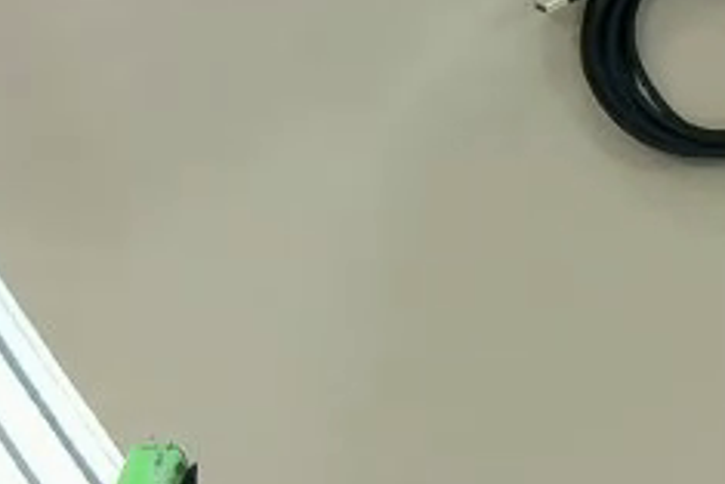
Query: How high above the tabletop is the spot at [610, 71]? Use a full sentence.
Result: Measured up from the tabletop, the spot at [610, 71] is at 17 mm.
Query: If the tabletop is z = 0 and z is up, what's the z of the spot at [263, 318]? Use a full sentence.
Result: The spot at [263, 318] is 0 mm above the tabletop.
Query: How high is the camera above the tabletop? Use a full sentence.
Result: The lens's height over the tabletop is 482 mm.
